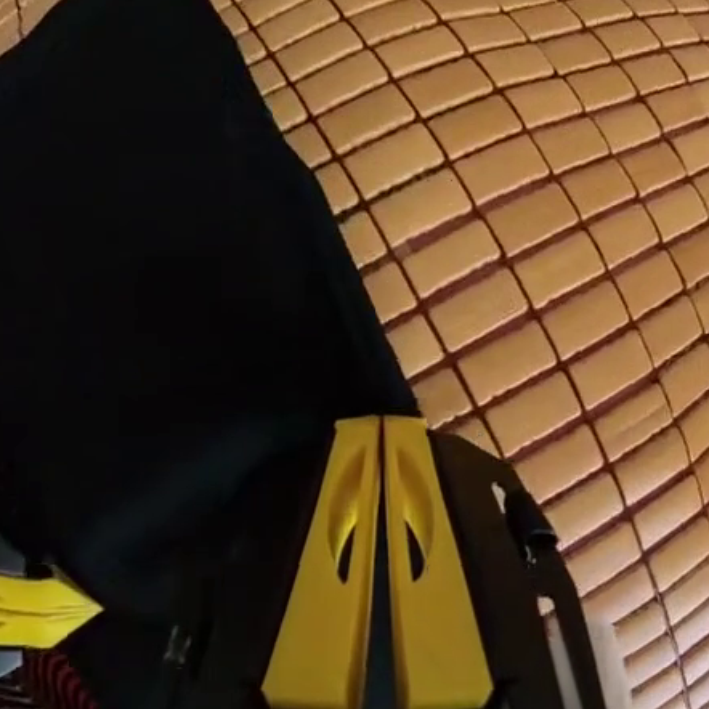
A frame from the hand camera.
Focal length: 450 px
The distance between the camera and the spot at pixel (97,560) comes out to 164 mm.
In camera coordinates, the spot at pixel (196,186) has a depth of 179 mm.
Of the spot at pixel (541,430) and the spot at pixel (84,100), the more remote from the camera is the spot at pixel (84,100).
Looking through the camera, the spot at pixel (16,283) is about 180 mm away.
